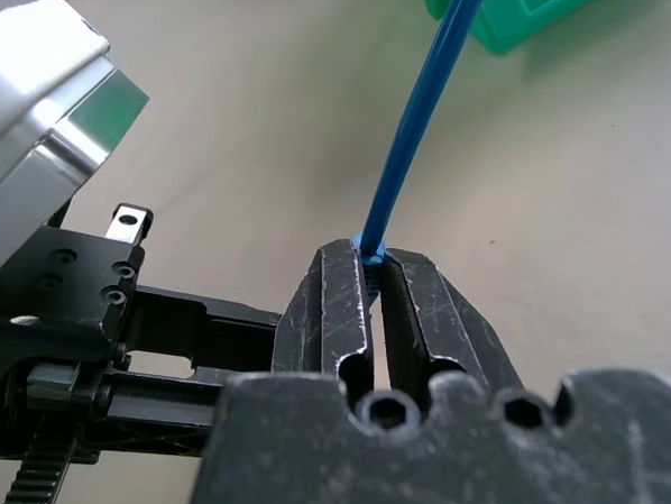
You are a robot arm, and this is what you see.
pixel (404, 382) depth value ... 73 millimetres
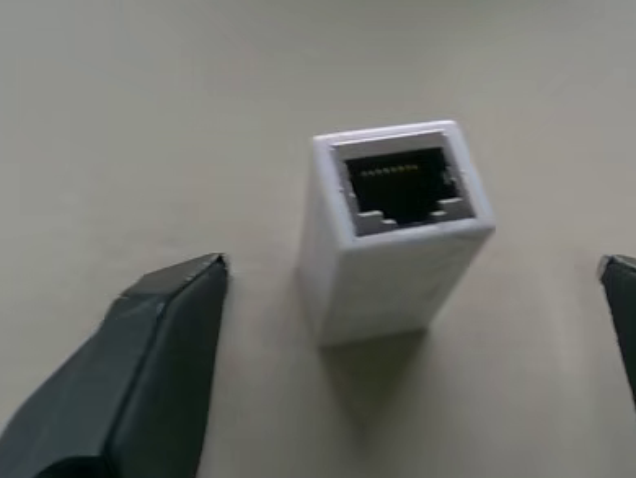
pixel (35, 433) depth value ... 63 millimetres
